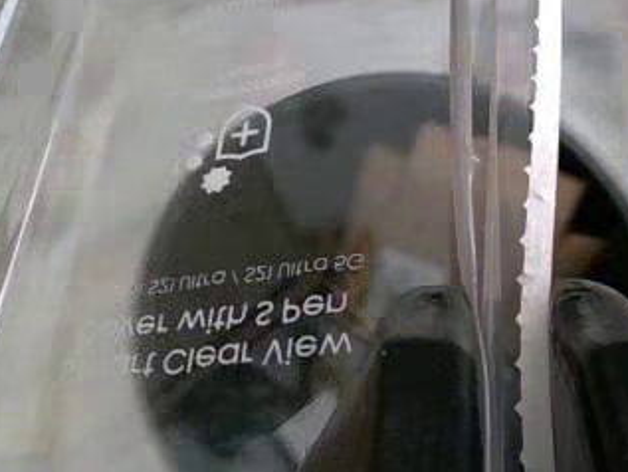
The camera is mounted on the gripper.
From the lens, the point at (535, 359) is about 9 centimetres away.
The distance from the camera to the point at (545, 340) comes out to 9 centimetres.
The estimated depth of the point at (533, 133) from the camera is 10 centimetres.
The point at (549, 106) sits 10 centimetres from the camera.
The camera sees the point at (468, 395) at a depth of 7 centimetres.
In camera coordinates, the point at (377, 359) has a depth of 7 centimetres.
Along the camera's viewing axis, the point at (403, 304) is 8 centimetres out.
Between the point at (377, 359) and the point at (533, 133), the distance is 4 centimetres.
